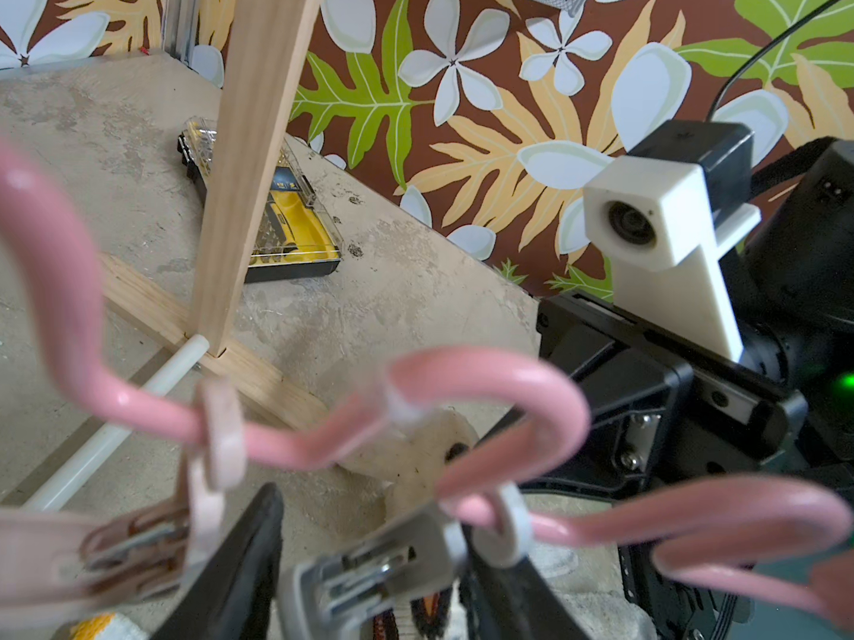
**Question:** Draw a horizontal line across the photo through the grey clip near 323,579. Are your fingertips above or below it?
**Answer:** Above.

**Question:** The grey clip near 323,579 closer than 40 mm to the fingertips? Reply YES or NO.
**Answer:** YES.

